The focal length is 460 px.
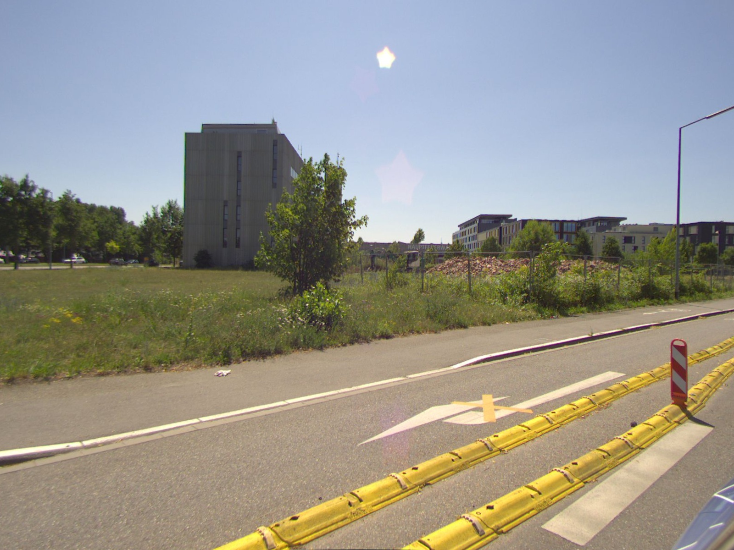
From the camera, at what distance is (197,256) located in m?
75.6

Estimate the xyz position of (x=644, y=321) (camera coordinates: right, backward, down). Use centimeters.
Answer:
(819, -1354, 130)

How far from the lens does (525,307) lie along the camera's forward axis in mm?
13507

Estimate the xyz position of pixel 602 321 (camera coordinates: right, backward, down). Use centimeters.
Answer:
(662, -1288, 126)

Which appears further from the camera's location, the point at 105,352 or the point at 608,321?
the point at 608,321

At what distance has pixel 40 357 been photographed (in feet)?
18.6

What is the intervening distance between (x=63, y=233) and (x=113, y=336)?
6281 centimetres

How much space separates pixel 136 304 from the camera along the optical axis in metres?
10.8

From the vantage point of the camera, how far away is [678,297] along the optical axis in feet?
73.8

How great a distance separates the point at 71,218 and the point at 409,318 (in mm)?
64617

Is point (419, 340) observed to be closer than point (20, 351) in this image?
No

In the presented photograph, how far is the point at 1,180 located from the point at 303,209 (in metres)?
53.1

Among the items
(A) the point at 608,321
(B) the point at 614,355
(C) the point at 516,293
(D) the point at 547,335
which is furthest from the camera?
(C) the point at 516,293

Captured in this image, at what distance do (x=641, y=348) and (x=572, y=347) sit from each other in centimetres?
135

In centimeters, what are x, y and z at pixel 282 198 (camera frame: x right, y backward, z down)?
(-311, -1671, -270)

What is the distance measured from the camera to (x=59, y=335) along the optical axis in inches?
277

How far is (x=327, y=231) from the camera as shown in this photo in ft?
54.8

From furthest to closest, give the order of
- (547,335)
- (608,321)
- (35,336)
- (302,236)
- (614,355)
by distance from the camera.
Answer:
1. (302,236)
2. (608,321)
3. (547,335)
4. (614,355)
5. (35,336)

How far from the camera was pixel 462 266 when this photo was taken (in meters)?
38.0

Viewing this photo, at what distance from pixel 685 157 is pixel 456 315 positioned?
18.4m

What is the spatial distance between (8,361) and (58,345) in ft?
4.12

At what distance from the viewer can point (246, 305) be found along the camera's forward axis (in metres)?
12.2

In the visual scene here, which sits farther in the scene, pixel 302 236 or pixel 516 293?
pixel 302 236
